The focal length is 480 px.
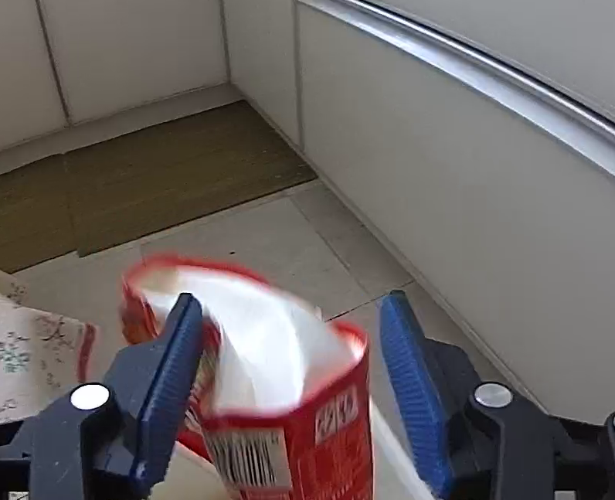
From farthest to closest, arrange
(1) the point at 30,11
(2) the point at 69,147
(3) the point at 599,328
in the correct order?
(2) the point at 69,147, (1) the point at 30,11, (3) the point at 599,328

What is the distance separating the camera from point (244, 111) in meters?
1.139

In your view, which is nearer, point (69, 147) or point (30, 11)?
point (30, 11)

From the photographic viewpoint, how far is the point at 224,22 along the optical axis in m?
0.991

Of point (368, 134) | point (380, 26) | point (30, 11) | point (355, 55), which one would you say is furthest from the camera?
point (30, 11)

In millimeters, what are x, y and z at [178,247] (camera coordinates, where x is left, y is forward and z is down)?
(225, 812, -1)

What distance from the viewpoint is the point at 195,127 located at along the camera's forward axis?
109.2 centimetres

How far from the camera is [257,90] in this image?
956mm

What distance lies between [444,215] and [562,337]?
19.8 cm

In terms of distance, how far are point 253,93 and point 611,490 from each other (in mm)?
1018

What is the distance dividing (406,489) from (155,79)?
1.001 m

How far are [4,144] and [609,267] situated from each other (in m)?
1.136

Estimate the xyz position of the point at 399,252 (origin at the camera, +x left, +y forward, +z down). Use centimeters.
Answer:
(-13.5, 69.8, 0.5)

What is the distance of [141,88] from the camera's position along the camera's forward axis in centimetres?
100.3

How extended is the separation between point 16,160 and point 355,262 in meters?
0.822

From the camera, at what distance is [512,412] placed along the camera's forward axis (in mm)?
74

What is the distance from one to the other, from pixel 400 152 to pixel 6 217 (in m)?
0.822

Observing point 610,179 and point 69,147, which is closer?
point 610,179

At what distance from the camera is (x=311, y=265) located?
77.7 centimetres

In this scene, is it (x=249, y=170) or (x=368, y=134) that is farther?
(x=249, y=170)

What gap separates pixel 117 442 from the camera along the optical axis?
0.228 feet

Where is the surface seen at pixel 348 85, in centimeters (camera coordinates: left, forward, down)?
(-5.6, 62.2, -22.3)

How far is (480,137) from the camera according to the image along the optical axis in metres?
0.430
